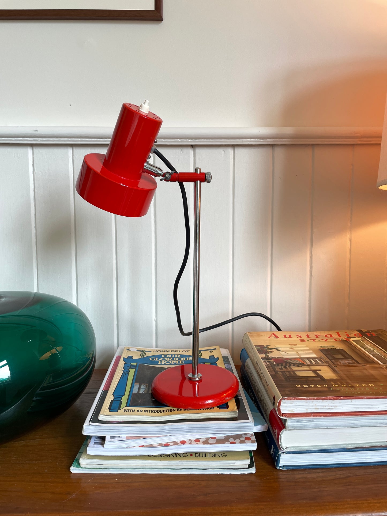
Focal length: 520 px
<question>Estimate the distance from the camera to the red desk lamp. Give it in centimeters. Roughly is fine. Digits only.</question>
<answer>69</answer>
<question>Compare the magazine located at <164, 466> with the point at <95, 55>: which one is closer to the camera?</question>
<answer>magazine located at <164, 466></answer>
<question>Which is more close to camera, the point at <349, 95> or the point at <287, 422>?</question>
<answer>point at <287, 422></answer>
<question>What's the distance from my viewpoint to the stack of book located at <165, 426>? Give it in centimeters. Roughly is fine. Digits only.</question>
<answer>68</answer>
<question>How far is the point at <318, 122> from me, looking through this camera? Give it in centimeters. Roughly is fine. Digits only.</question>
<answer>101</answer>
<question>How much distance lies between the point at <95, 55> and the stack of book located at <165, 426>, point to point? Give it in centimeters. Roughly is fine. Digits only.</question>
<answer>68</answer>
